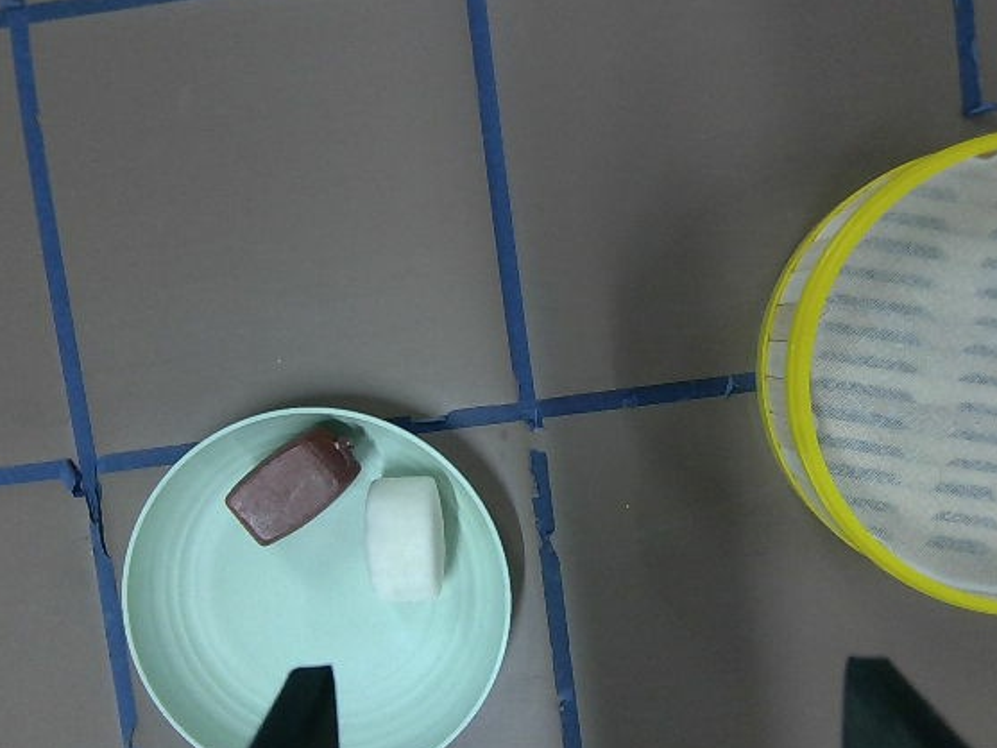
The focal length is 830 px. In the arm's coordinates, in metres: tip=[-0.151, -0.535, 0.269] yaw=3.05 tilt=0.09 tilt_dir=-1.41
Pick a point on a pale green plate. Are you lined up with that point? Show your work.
Pale green plate: at (226, 612)
Going straight down, the gripper lands at: (560, 479)
Gap right in the image ≈ -0.182 m
Gap up in the image ≈ -0.069 m
Image right, in the arm's axes = (cos(yaw), sin(yaw)) = (cos(3.05), sin(3.05)) = (-0.996, 0.091)
Image up, in the arm's axes = (-sin(yaw), cos(yaw)) = (-0.091, -0.996)
Move = gap right * image right + gap up * image up = -0.182 * (-0.996, 0.091) + (-0.069) * (-0.091, -0.996) = (0.188, 0.052) m
New position = tip + move = (-0.151, -0.535) + (0.188, 0.052) = (0.037, -0.483) m
Distance to move = sqrt(0.188^2 + 0.052^2) = 0.195 m
Lined up (within 0.02 m)? 0.195 >= 0.02, so no
